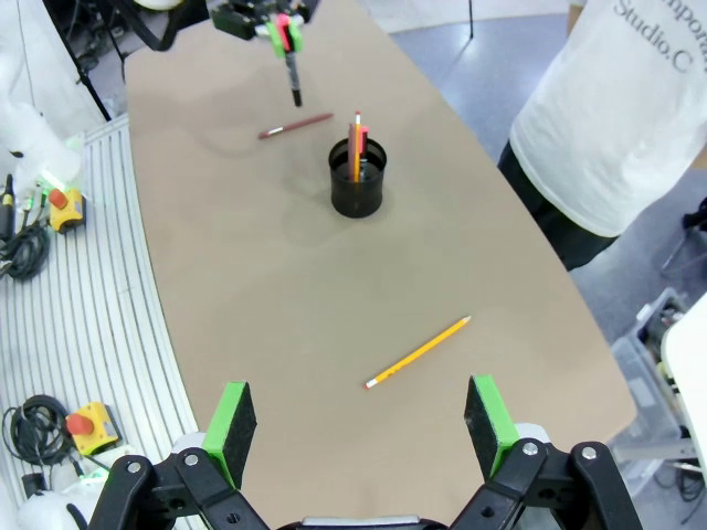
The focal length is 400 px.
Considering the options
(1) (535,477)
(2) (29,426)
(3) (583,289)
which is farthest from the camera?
(3) (583,289)

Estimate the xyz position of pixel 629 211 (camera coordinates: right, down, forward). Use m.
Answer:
(0.523, -0.121, 0.637)

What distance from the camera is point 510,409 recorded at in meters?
0.51

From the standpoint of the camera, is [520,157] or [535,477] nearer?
[535,477]

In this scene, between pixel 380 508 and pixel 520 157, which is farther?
pixel 520 157

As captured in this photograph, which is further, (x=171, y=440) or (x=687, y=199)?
(x=687, y=199)

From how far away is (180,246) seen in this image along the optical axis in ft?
1.99

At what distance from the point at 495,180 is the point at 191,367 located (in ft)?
1.87

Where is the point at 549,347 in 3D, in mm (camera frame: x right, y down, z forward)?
(289, 107, 544)

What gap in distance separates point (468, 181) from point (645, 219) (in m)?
1.69

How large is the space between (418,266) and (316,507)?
369mm

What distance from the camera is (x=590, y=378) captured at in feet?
1.72

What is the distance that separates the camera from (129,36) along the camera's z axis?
2.27 m

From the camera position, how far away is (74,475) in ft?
1.82

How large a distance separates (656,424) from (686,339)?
1.11m

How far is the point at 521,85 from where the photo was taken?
205.5cm

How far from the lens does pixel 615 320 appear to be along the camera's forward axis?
1489 millimetres

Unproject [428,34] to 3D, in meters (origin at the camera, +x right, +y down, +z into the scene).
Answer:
(0.469, -1.532, 2.228)

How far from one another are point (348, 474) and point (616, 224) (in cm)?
67.1

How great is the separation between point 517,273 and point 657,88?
0.37 m

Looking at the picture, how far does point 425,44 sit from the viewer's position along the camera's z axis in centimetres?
218.3

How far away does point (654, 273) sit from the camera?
1573 millimetres

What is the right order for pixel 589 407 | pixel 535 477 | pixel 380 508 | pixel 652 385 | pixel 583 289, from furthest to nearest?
pixel 583 289, pixel 652 385, pixel 589 407, pixel 380 508, pixel 535 477
